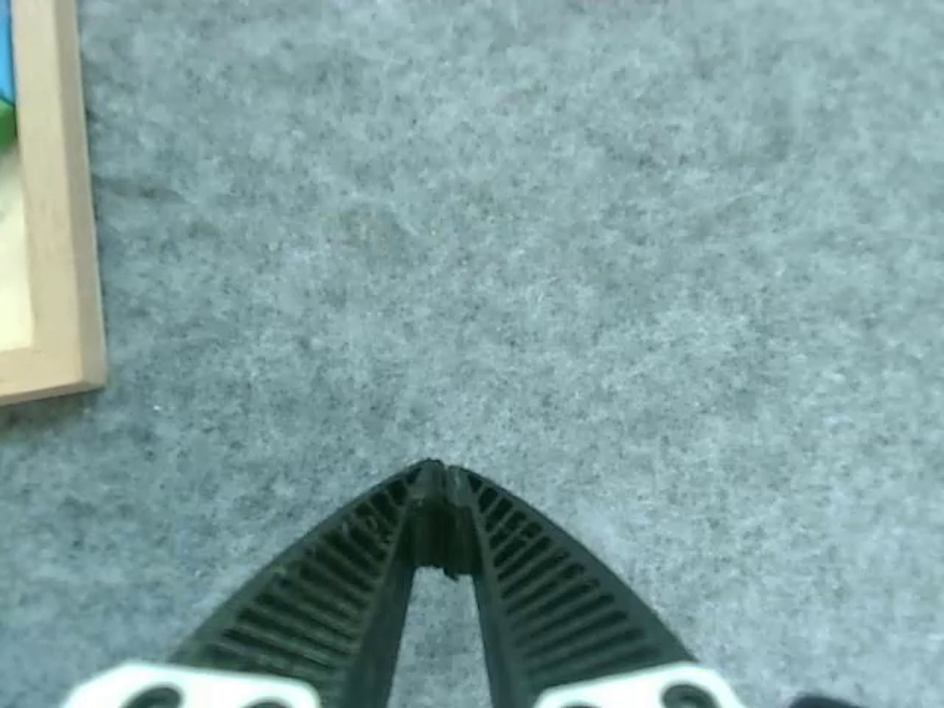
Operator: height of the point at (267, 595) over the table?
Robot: 0.043 m
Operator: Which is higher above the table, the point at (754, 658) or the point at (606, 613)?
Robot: The point at (606, 613)
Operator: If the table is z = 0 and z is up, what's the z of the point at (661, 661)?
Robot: 0.050 m
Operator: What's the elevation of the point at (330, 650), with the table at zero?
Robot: 0.049 m
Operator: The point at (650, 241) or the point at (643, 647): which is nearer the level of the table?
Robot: The point at (650, 241)
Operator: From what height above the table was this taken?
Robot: 0.137 m
